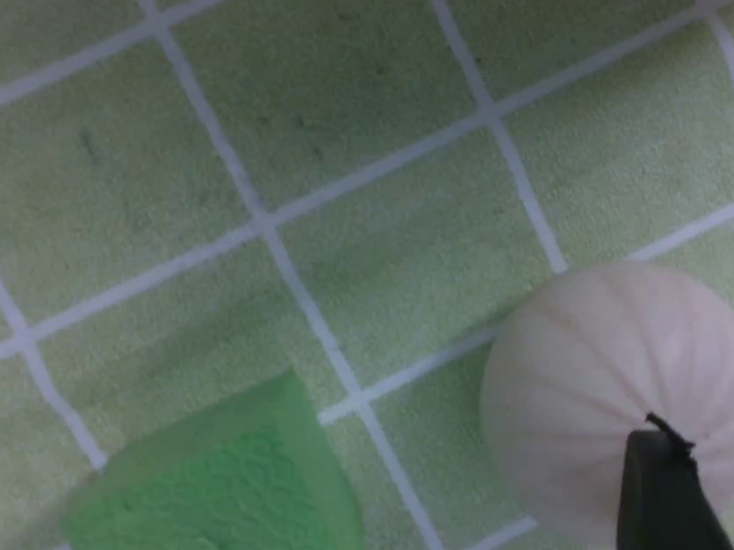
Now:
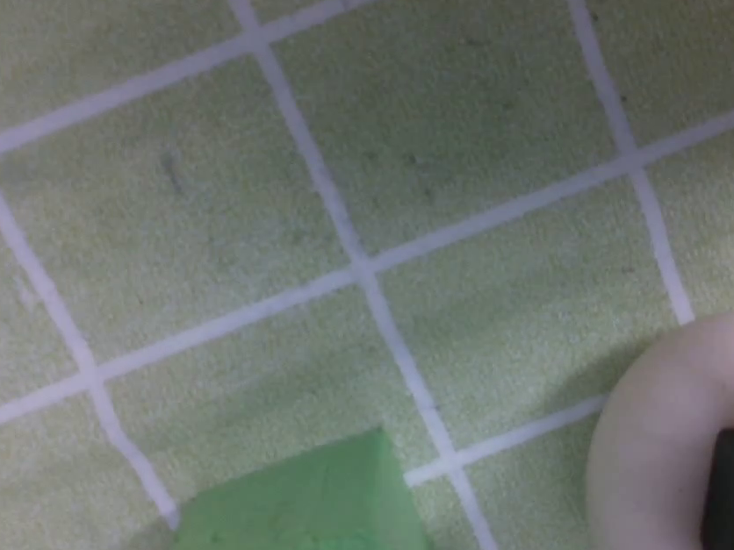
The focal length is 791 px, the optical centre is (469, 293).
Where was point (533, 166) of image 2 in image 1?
[406, 123]
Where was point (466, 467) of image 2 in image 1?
[373, 403]
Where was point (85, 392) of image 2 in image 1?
[19, 353]
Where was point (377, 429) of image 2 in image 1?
[288, 372]
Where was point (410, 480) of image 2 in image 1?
[323, 419]
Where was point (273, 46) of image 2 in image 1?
[172, 29]
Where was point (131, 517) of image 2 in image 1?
[66, 473]
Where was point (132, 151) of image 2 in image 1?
[51, 130]
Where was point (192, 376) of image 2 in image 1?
[116, 331]
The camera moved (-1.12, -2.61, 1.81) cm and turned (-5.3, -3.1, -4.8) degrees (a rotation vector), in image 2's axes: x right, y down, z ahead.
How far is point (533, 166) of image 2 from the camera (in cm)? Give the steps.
Same point in image 1: (406, 123)
Lens distortion: small
Without the rotation = (406, 123) rotated by (5.3, 3.1, 4.8) degrees = (466, 42)
Disparity in y = 42 - 166 = -124 px
Pixels from centre = 42 - 293 = -251 px
Depth = (focal length * move down - pixels from centre * move ahead) / disparity = (791 * (-2.61) - (-251) * 1.81) / (-124) = (-2064.51 - (-454.31)) / (-124) = -1610.2 / (-124) = 13.0 cm
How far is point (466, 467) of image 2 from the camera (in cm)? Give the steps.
Same point in image 1: (373, 403)
Lens distortion: small
Without the rotation = (373, 403) rotated by (5.3, 3.1, 4.8) degrees = (411, 322)
Disparity in y = 322 - 467 = -145 px
Pixels from centre = 322 - 293 = 29 px
Depth = (focal length * move down - pixels from centre * move ahead) / disparity = (791 * (-2.61) - 29 * 1.81) / (-145) = (-2064.51 - 52.49) / (-145) = -2117 / (-145) = 14.6 cm
